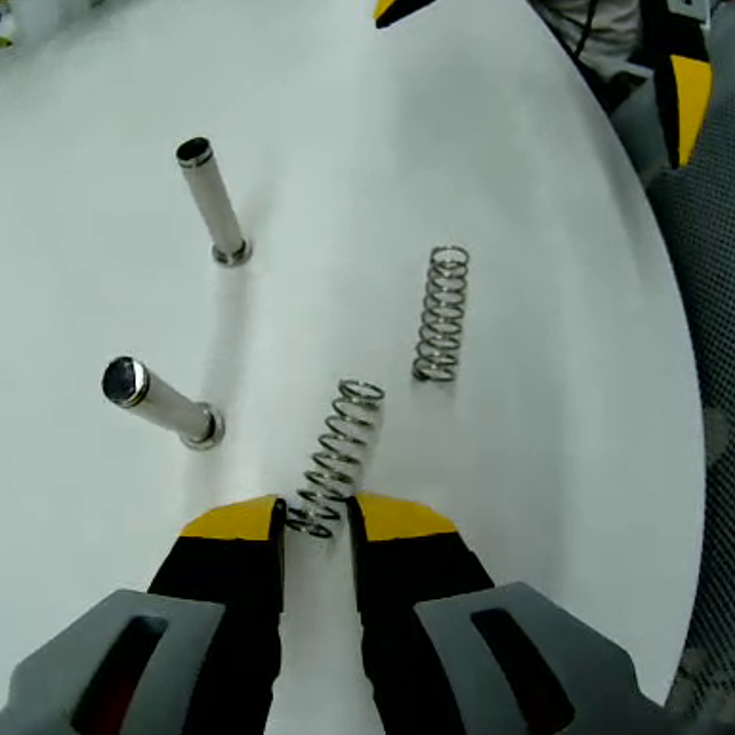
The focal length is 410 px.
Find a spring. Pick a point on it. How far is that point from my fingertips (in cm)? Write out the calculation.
Where the fingertips would meet: at (322, 499), depth ≈ 11.6 cm
Spring: at (356, 417), depth ≈ 13.5 cm
Forward = object depth − fingertip depth = 13.5 − 11.6 = 1.9 cm
Right of the fingertips ≈ 1.2 cm
Down from the fingertips ≈ -2.2 cm
Straight-line distance = √(forward² + right² + down²) = √(1.9² + 1.2² + (-2.2)²) = 3.1 cm
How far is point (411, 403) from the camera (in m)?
0.136
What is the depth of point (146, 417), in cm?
9.4
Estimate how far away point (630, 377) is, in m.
0.130
